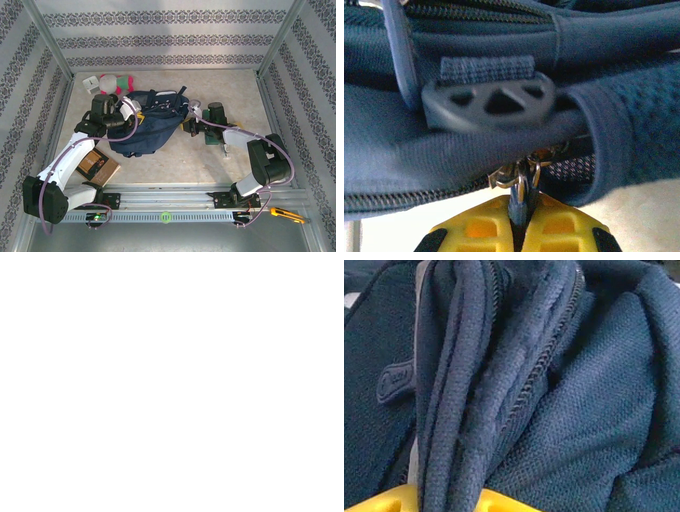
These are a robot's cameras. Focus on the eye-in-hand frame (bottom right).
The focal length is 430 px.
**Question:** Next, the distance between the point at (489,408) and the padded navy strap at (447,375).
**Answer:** The distance of the point at (489,408) from the padded navy strap at (447,375) is about 11 mm.

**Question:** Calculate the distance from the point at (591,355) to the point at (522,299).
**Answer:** The segment joining the point at (591,355) and the point at (522,299) has a length of 26 mm.

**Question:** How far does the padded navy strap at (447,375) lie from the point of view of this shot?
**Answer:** Relative to the camera, the padded navy strap at (447,375) sits at a depth of 84 mm.

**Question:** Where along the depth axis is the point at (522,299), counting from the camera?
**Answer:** The camera depth at the point at (522,299) is 96 mm.

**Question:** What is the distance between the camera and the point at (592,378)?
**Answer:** The picture puts the point at (592,378) at a depth of 109 mm.

